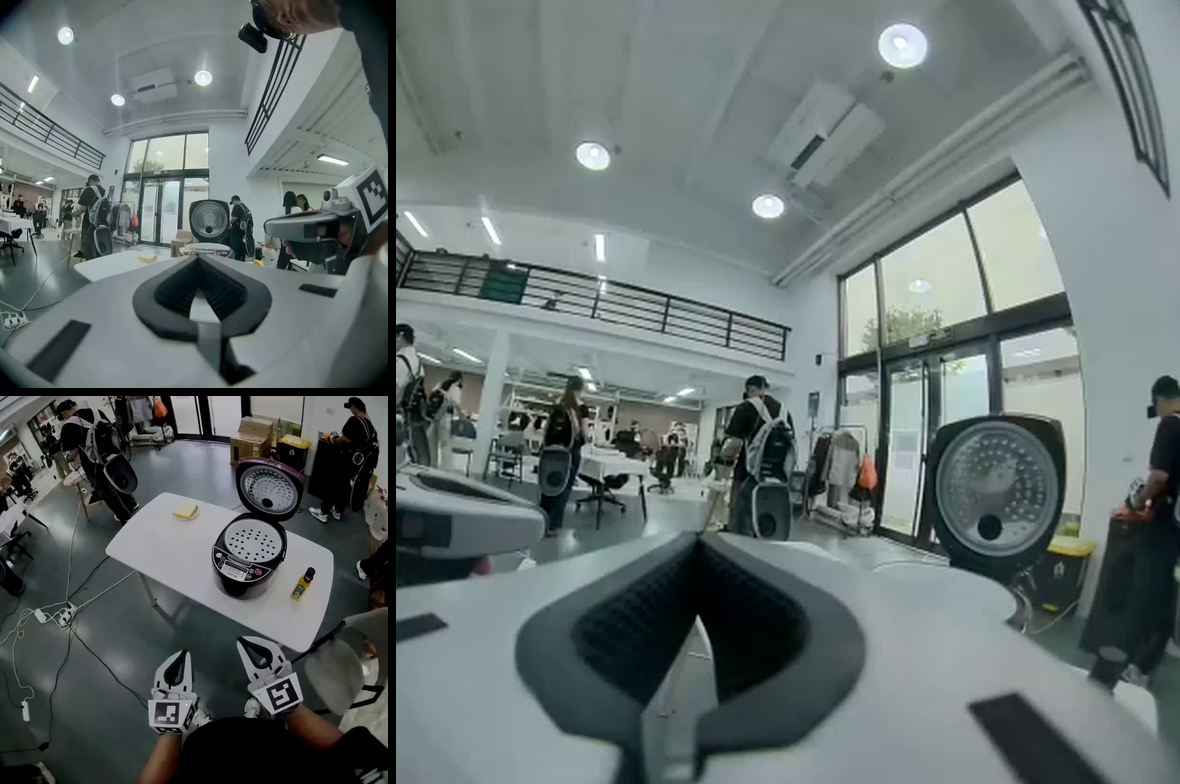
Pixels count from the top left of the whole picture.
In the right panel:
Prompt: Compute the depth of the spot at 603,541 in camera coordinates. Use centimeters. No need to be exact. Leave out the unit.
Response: 222

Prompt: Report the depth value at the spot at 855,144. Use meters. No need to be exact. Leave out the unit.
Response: 3.35

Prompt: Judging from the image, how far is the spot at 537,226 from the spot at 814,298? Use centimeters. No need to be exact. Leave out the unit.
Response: 580

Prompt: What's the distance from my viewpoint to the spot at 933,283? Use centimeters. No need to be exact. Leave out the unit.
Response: 393

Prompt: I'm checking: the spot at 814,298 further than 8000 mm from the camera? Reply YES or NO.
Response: NO

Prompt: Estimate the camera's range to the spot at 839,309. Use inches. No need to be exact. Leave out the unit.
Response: 211

